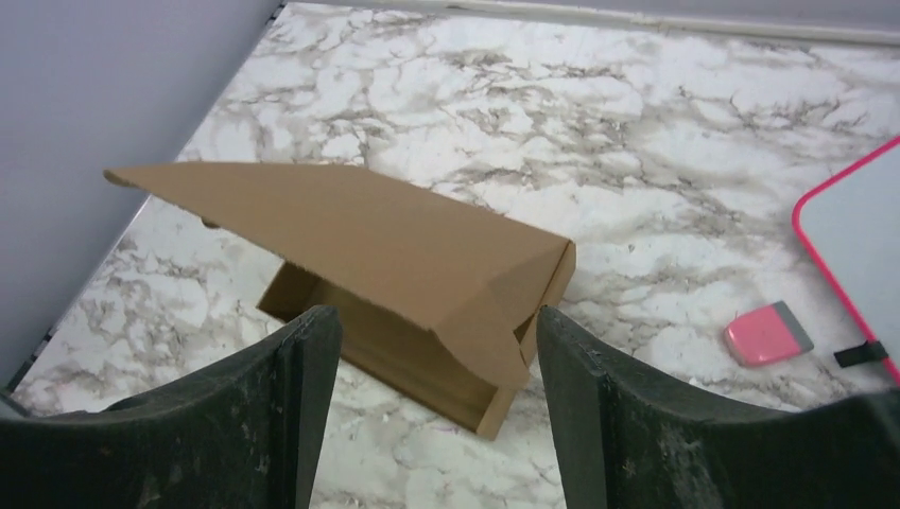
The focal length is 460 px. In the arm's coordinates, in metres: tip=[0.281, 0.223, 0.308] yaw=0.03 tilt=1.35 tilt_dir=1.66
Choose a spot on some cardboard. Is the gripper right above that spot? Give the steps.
Cardboard: at (438, 275)
Where the gripper would land: (494, 381)
Offset right in the image ≈ -0.025 m
Offset up in the image ≈ 0.056 m
Image right, in the arm's axes = (cos(yaw), sin(yaw)) = (cos(0.03), sin(0.03)) = (1.000, 0.030)
Image up, in the arm's axes = (-sin(yaw), cos(yaw)) = (-0.030, 1.000)
Move = offset right · image right + offset up · image up = -0.025 · (1.000, 0.030) + 0.056 · (-0.030, 1.000) = (-0.027, 0.055) m
Goal = tip + move = (0.281, 0.223) + (-0.027, 0.055) = (0.254, 0.278) m
Distance to move = √((-0.027)² + 0.055²) = 0.061 m
Lined up (within 0.02 m)? 0.061 ≥ 0.02, so no
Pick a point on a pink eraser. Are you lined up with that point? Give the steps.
Pink eraser: at (766, 338)
Where the gripper would land: (494, 381)
Offset right in the image ≈ 0.194 m
Offset up in the image ≈ 0.057 m
Image right, in the arm's axes = (cos(yaw), sin(yaw)) = (cos(0.03), sin(0.03)) = (1.000, 0.030)
Image up, in the arm's axes = (-sin(yaw), cos(yaw)) = (-0.030, 1.000)
Move = offset right · image right + offset up · image up = 0.194 · (1.000, 0.030) + 0.057 · (-0.030, 1.000) = (0.192, 0.063) m
Goal = tip + move = (0.281, 0.223) + (0.192, 0.063) = (0.473, 0.286) m
Distance to move = √(0.192² + 0.063²) = 0.202 m
Lined up (within 0.02 m)? 0.202 ≥ 0.02, so no
